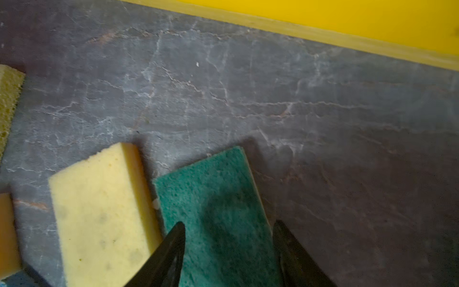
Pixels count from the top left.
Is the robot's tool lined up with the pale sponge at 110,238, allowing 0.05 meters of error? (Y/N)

N

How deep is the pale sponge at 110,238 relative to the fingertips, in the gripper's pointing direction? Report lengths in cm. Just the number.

1.4

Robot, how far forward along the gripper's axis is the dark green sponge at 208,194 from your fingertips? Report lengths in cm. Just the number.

2.5

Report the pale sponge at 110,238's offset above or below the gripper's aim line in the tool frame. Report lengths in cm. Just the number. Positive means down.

2.7

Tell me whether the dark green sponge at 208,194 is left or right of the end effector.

left

